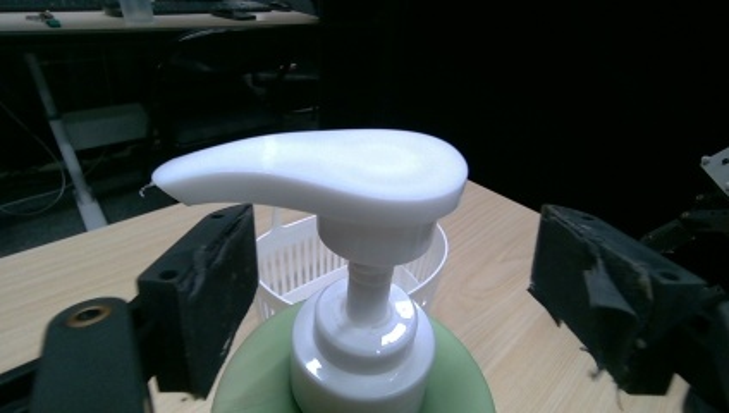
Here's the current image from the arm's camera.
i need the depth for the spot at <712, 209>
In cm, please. 34.5 centimetres
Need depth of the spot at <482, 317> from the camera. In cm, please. 36.6 centimetres
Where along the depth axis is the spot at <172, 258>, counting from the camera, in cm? 6.9 centimetres
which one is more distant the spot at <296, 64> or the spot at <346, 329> the spot at <296, 64>
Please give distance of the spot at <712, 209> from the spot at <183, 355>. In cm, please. 45.6 centimetres
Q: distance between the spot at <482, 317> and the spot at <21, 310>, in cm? 43.0 centimetres
